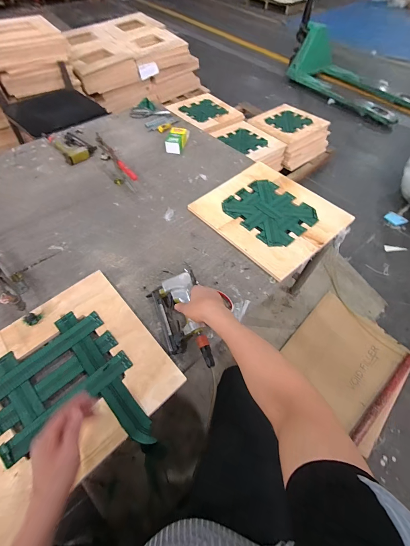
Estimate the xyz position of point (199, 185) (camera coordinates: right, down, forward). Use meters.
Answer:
(-0.020, -0.345, 1.000)

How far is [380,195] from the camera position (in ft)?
6.160

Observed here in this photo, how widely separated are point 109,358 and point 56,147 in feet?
3.253

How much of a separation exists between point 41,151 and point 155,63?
1.318m

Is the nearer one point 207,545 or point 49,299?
point 207,545

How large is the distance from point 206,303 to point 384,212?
1.754 m

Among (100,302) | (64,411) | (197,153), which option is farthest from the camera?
(197,153)

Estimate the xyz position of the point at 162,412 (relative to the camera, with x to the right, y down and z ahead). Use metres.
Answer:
(-0.169, 0.549, 1.000)

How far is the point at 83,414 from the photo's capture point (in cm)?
43.4

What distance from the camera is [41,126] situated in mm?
1648

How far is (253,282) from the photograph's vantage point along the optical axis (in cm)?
74.4

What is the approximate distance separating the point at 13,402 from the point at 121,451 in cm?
54.4

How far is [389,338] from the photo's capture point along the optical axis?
1.186 meters

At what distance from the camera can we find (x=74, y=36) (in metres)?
2.041

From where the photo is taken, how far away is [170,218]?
884 millimetres

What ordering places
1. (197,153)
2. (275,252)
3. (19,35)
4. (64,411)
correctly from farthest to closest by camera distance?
1. (19,35)
2. (197,153)
3. (275,252)
4. (64,411)

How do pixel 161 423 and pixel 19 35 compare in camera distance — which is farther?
pixel 19 35

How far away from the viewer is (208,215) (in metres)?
0.881

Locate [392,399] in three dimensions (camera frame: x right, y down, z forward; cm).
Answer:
(76.8, 51.9, 103.8)

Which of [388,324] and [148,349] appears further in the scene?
[388,324]

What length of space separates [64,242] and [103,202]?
0.209m

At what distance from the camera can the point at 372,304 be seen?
4.216 ft

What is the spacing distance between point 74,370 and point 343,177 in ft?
7.605
